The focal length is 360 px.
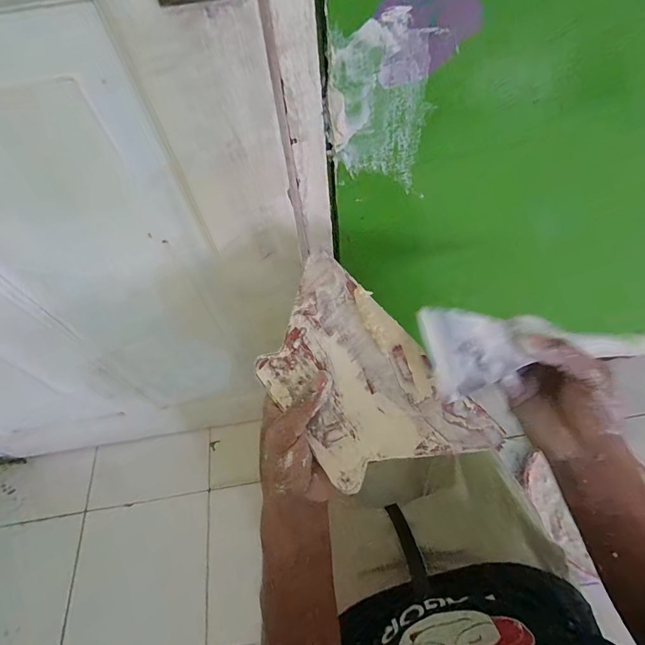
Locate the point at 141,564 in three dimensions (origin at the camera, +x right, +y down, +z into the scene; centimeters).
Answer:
(-39.9, 53.5, 80.5)

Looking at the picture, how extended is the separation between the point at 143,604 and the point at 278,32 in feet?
3.333

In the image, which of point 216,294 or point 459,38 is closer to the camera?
point 459,38

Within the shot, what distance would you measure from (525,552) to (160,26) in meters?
0.760

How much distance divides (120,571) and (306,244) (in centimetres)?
83.7

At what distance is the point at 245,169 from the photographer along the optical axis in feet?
1.187

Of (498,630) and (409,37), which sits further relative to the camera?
(498,630)

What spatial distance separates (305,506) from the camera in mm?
311

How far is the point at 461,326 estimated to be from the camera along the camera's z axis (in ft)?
0.957

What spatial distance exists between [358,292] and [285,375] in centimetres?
10.2

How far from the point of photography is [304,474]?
0.996ft

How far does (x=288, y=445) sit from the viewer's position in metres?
0.300

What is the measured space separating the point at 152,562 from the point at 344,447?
768 millimetres

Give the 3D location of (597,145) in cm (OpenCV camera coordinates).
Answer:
(101.4, -65.1, 134.4)

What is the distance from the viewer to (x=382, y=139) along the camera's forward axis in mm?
362

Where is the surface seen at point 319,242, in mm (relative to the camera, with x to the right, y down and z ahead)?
(-4, -102, 464)

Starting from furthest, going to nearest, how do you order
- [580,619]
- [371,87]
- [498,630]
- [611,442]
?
1. [580,619]
2. [498,630]
3. [371,87]
4. [611,442]

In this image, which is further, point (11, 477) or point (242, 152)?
point (11, 477)

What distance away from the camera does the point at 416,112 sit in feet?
1.121

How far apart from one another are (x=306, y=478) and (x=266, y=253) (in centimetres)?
27.2

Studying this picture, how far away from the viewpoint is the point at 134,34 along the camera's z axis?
265mm

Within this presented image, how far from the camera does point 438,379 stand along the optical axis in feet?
0.891

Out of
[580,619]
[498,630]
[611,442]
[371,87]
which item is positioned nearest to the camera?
[611,442]
